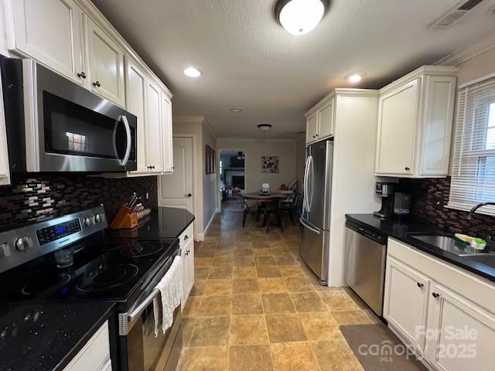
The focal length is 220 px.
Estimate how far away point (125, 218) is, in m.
1.856
